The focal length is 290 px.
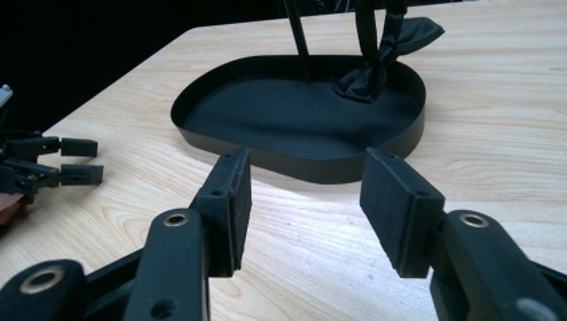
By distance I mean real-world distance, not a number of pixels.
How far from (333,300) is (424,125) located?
0.542 ft

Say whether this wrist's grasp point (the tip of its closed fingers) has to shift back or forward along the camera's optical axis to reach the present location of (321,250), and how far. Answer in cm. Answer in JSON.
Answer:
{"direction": "forward", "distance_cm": 8.9}

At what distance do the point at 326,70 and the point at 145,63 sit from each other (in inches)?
17.84

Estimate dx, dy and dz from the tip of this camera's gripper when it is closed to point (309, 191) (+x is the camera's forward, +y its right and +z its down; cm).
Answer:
(12.9, 1.3, 2.0)

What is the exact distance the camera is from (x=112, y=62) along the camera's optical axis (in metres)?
1.096

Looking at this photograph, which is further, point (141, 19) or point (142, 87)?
point (141, 19)

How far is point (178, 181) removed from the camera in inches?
11.88

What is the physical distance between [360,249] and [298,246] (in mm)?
43

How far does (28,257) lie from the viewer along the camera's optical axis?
0.285m

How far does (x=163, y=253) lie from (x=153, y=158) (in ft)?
1.043

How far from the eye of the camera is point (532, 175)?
0.194m

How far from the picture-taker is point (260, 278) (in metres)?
0.200

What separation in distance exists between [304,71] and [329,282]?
0.810 feet

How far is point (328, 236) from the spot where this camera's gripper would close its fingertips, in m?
0.109

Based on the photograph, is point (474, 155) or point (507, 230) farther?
point (474, 155)

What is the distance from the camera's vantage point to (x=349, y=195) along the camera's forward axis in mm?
227

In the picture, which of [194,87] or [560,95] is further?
[194,87]

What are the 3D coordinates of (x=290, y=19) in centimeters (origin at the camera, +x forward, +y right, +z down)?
(30.4, 0.8, -14.8)

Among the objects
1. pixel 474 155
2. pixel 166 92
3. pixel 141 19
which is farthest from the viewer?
pixel 141 19

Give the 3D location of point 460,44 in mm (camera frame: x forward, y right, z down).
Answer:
(327, 202, -131)

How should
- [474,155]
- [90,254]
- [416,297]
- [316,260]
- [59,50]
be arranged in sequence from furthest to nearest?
[59,50], [90,254], [474,155], [316,260], [416,297]

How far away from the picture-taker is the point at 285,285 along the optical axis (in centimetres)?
19.2

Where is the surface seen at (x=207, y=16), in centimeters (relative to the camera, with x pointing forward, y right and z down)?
(146.9, -38.1, -72.9)

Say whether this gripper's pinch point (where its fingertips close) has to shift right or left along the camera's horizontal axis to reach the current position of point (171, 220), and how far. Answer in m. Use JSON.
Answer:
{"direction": "left", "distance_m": 0.035}

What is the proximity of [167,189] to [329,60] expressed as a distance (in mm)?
226

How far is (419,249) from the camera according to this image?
7.6 cm

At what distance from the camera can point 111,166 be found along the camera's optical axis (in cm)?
36.2
